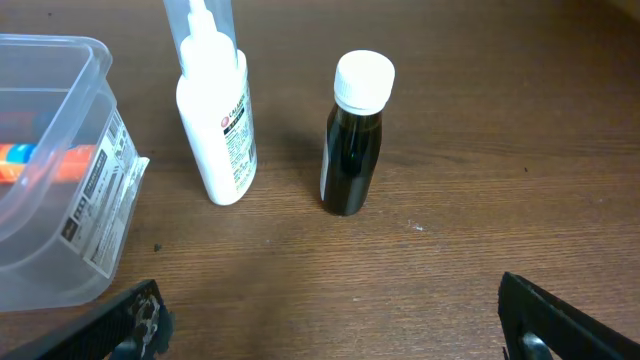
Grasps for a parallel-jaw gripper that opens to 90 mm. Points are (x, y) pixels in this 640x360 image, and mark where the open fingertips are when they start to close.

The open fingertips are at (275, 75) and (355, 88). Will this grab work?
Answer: No

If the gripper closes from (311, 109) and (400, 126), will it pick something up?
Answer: Yes

